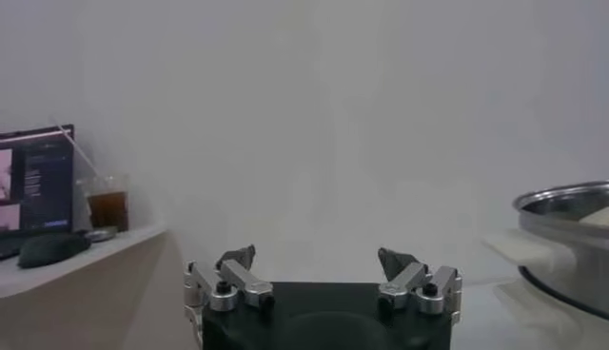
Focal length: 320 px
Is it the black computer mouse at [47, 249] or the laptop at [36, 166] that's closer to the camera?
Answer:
the black computer mouse
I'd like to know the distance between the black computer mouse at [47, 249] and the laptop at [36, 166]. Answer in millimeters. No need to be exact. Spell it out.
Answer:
three hundred seventy millimetres
